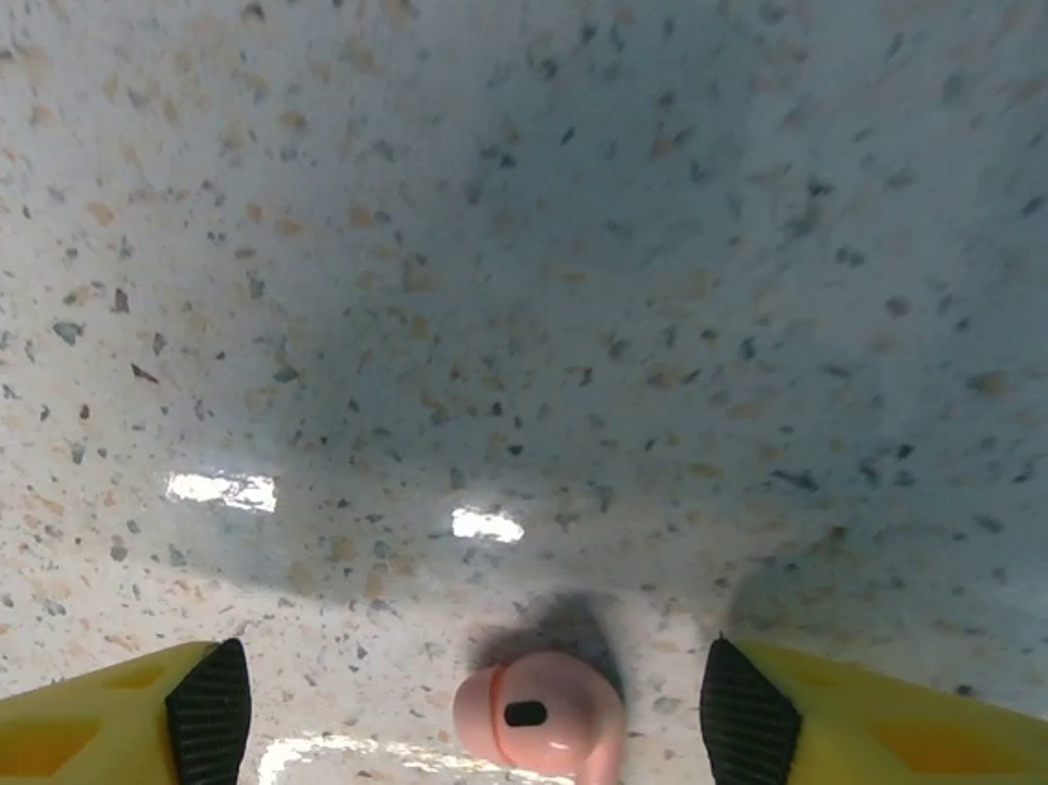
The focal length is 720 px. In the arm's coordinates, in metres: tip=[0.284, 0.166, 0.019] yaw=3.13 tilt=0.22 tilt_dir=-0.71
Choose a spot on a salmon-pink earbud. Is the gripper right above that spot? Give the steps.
Salmon-pink earbud: pixel (543, 719)
Where the gripper would land: (484, 632)
Offset right in the picture ≈ 0.009 m
Offset up in the picture ≈ -0.004 m
Picture right, in the arm's axes = (cos(yaw), sin(yaw)) = (cos(3.13), sin(3.13)) = (-1.000, 0.012)
Picture up, in the arm's axes = (-sin(yaw), cos(yaw)) = (-0.012, -1.000)
Move = offset right × picture right + offset up × picture up = 0.009 × (-1.000, 0.012) + (-0.004) × (-0.012, -1.000) = (-0.009, 0.004) m
Target = tip + move = (0.284, 0.166) + (-0.009, 0.004) = (0.275, 0.170) m
Distance to move = √((-0.009)² + 0.004²) = 0.010 m
Lined up (within 0.02 m)? 0.010 < 0.02, so yes
